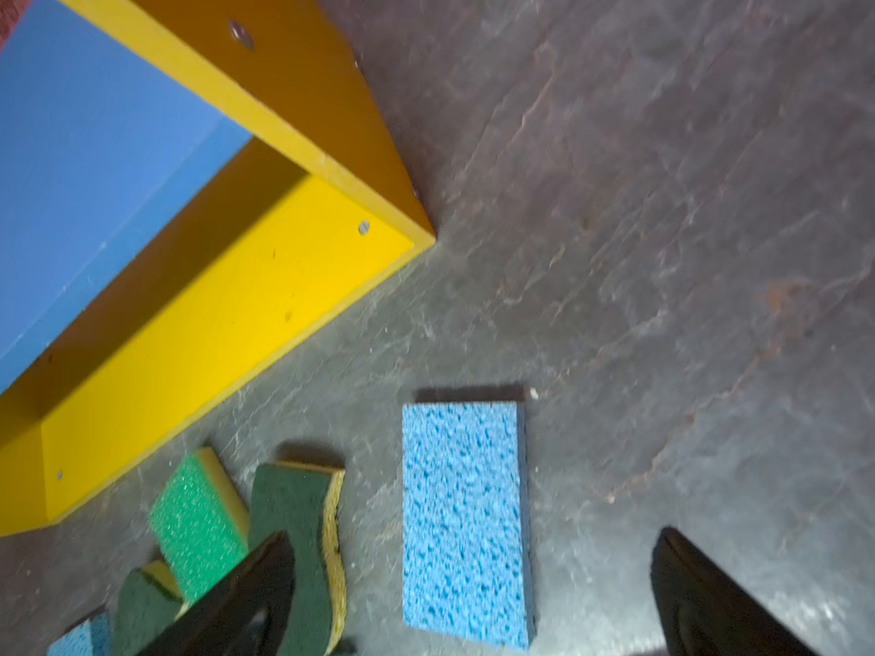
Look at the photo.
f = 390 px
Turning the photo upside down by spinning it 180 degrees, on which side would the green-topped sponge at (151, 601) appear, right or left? right
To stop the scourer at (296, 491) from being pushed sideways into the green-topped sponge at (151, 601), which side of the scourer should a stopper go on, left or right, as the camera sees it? left
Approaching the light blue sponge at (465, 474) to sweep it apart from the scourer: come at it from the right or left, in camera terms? left
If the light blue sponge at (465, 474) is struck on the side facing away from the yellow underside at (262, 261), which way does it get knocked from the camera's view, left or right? left
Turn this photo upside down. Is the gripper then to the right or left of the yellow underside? left
